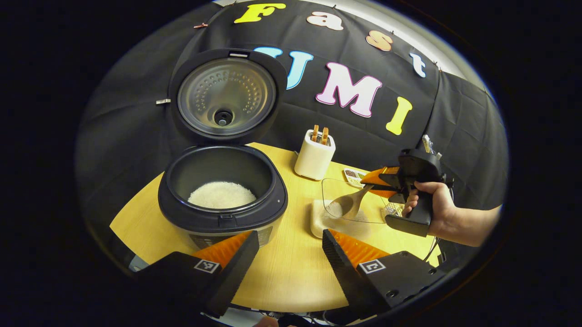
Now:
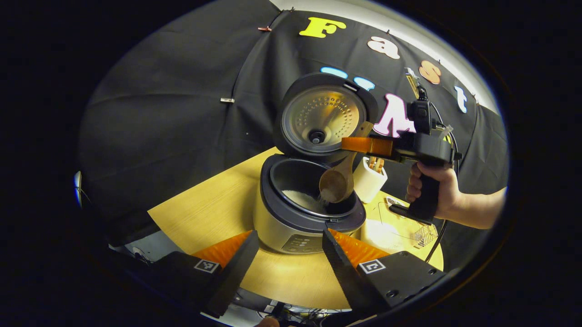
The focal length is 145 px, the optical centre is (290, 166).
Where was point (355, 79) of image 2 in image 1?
[291, 53]
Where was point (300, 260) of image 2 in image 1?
hidden
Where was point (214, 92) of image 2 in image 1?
[149, 97]
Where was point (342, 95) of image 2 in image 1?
[236, 66]
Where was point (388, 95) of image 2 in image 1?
[330, 64]
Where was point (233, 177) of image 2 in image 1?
hidden
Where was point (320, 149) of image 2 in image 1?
[233, 130]
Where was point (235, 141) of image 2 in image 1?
[177, 141]
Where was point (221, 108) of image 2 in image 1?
[158, 111]
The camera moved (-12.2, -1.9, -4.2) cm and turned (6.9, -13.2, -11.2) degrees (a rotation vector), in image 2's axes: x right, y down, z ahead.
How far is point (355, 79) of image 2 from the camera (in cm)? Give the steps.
Same point in image 1: (291, 53)
Lens distortion: too large to triangulate
Depth ≈ 64.5 cm
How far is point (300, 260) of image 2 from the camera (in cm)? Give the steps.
Same point in image 1: hidden, so can't triangulate
Depth ≈ 25.9 cm
